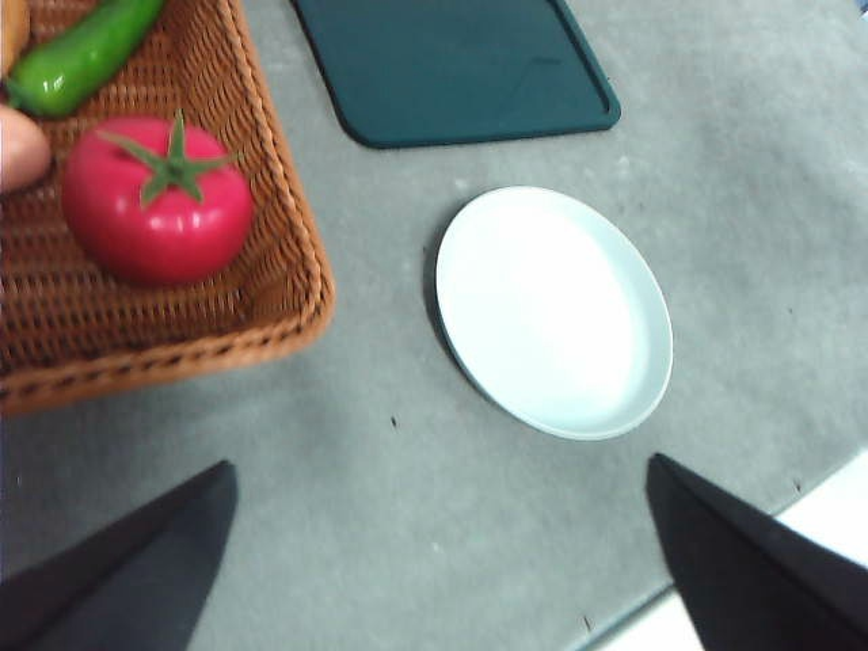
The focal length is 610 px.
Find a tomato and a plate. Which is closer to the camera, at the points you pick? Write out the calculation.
Tomato: pixel (159, 201), depth ≈ 27.3 cm
Plate: pixel (554, 311), depth ≈ 43.6 cm
Depths: 27.3 < 43.6
Closer: tomato
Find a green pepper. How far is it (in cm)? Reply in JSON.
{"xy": [82, 54], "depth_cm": 32.7}
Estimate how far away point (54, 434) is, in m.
0.289
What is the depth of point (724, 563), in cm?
9.4
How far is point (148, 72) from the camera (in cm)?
37.5
